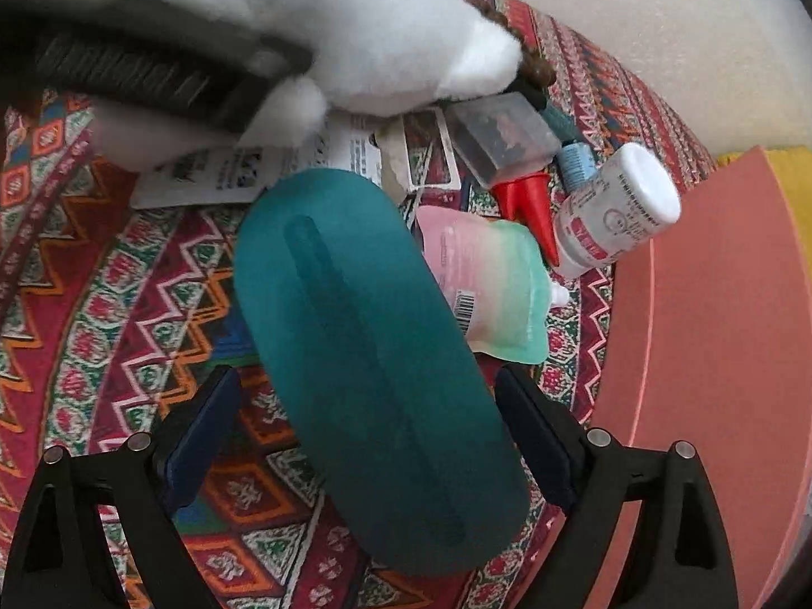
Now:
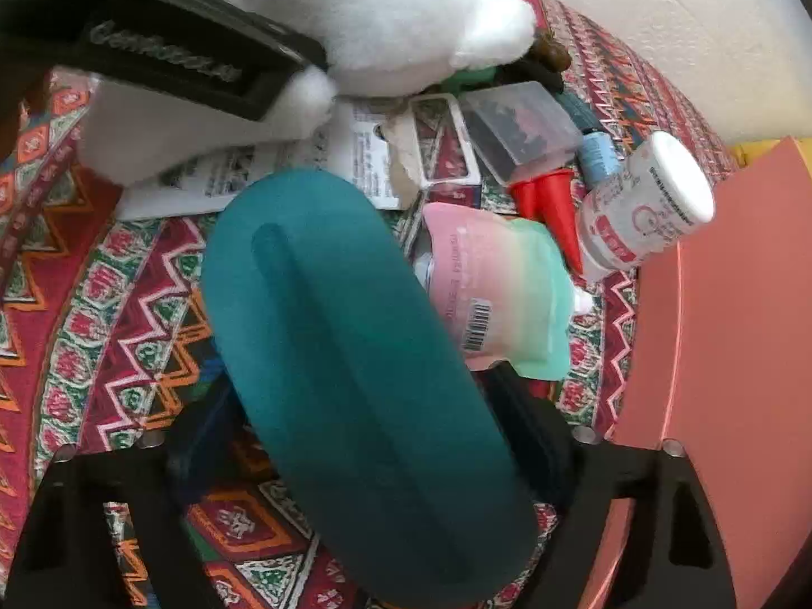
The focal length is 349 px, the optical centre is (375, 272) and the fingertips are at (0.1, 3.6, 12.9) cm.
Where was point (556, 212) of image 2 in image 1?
[534, 211]
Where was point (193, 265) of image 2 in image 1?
[209, 254]
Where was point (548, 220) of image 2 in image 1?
[527, 219]
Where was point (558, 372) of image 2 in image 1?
[537, 357]
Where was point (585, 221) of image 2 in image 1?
[561, 222]
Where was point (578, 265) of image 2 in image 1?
[557, 262]
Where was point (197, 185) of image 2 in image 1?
[208, 179]
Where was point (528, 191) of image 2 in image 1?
[508, 192]
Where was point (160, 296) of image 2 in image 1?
[177, 281]
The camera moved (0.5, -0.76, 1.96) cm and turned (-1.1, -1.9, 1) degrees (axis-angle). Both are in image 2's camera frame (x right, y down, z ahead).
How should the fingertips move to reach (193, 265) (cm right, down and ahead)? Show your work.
Same point in image 1: (209, 254)
Lens distortion: too large to triangulate
Depth ≈ 14.2 cm
Right of the camera ≈ -8.2 cm
Down from the camera ≈ -0.3 cm
Offset = (right, down, depth) - fingertips = (-8.2, -0.3, 14.2) - (0.1, 3.6, 12.9) = (-8.3, -3.9, 1.3) cm
Would closing now pinch that exact spot? no
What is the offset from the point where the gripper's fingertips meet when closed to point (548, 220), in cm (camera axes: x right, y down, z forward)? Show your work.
Same point in image 1: (527, 219)
Lens distortion: too large to triangulate
Depth ≈ 16.7 cm
Right of the camera ≈ 9.2 cm
Down from the camera ≈ -2.8 cm
Offset = (right, down, depth) - fingertips = (9.2, -2.8, 16.7) - (0.1, 3.6, 12.9) = (9.1, -6.4, 3.8) cm
Would closing now pinch that exact spot? no
